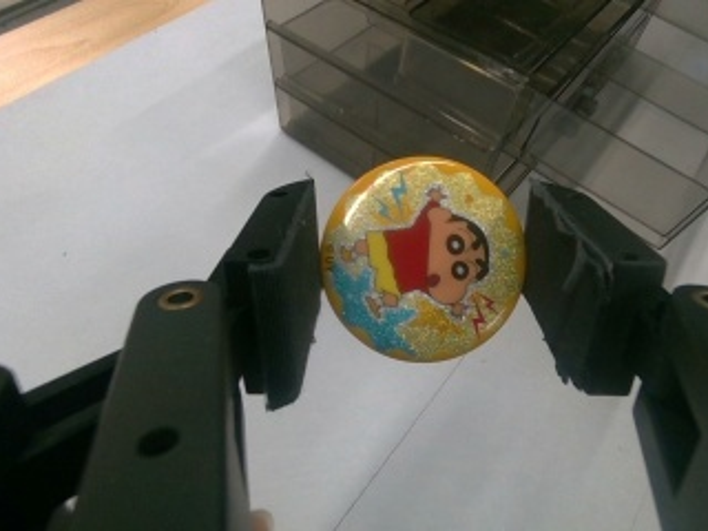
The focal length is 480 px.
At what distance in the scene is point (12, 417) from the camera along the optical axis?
63mm

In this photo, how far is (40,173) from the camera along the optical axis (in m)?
0.275

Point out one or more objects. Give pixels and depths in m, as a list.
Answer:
- cartoon pin badge (423, 259): 0.095 m

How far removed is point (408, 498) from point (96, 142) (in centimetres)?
25.6

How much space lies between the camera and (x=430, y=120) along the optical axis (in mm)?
208

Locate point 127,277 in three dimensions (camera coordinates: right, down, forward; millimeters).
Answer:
(-109, 6, 241)

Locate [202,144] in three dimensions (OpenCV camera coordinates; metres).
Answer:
(-0.089, -0.071, 0.290)

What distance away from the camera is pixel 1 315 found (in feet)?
0.751

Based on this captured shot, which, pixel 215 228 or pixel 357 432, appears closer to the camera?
pixel 357 432

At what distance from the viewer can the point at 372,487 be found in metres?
0.190

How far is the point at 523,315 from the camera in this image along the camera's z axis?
0.231 meters

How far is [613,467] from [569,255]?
15.5 centimetres

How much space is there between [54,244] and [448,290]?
0.751 ft

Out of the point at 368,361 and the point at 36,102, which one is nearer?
the point at 368,361

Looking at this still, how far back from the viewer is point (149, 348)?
6.8 cm

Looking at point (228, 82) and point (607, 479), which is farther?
point (228, 82)

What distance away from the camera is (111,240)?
25.2cm

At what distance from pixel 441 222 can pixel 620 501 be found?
0.547 ft
